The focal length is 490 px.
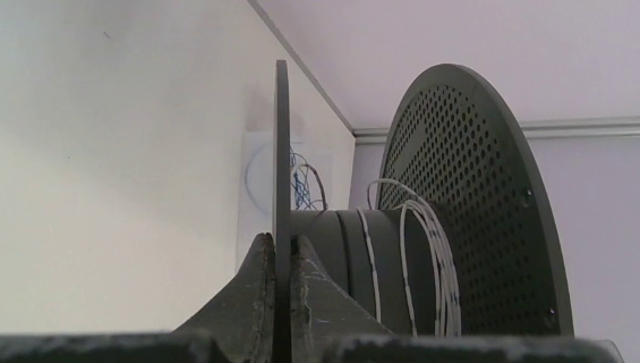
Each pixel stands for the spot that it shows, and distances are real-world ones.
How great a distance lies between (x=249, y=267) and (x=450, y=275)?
80mm

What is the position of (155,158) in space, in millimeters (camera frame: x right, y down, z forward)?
(-163, -23, 472)

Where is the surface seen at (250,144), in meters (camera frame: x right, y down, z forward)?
(-0.090, -0.047, 0.620)

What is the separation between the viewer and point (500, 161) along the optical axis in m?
0.144

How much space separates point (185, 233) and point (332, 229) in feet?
1.190

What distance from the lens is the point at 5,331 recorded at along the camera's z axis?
1.075 ft

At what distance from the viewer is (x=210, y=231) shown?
55.7 cm

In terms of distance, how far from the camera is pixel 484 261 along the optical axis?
0.483ft

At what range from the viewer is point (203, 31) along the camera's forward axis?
0.543 metres

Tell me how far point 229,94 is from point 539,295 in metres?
0.516

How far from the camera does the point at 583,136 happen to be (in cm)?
92.9

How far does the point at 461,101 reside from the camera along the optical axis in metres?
0.170

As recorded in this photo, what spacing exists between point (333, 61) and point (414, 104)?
621 millimetres

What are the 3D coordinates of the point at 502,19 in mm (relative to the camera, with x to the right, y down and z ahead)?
(244, -217, 670)

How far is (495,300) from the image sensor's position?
5.53 inches

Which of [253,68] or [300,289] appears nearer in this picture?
[300,289]

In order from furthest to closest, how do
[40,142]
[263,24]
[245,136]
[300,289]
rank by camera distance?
[263,24], [245,136], [40,142], [300,289]

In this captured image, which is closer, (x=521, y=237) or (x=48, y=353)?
(x=48, y=353)

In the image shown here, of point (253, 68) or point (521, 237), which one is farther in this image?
point (253, 68)

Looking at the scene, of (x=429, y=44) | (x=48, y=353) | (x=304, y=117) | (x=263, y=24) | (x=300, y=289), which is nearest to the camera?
(x=48, y=353)

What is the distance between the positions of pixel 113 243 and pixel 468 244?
353 millimetres

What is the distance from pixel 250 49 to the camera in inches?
25.34

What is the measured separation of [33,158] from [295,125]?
18.05 inches
